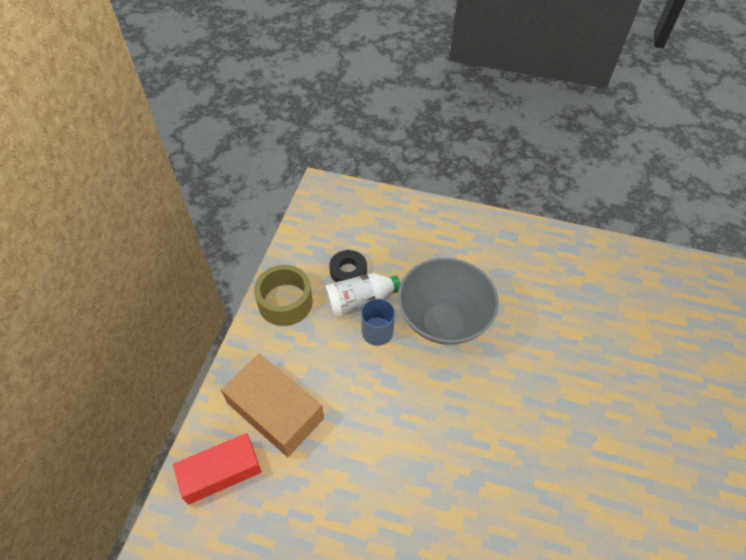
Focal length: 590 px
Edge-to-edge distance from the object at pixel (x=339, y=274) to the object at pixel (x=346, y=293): 10 mm
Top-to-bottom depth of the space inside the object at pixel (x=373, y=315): 58 mm
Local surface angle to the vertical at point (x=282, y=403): 90°
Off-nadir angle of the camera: 35°
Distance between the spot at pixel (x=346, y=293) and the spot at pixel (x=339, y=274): 75 mm
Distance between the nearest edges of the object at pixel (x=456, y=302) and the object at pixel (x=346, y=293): 24 mm
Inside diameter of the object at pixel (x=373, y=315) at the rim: 53 mm
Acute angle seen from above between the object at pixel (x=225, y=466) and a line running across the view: 25°
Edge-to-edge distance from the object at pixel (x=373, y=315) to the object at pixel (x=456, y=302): 11 mm
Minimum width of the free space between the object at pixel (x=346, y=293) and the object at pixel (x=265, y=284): 23 mm
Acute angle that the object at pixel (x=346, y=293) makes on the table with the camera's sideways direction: 18°
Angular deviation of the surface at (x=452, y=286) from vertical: 34°
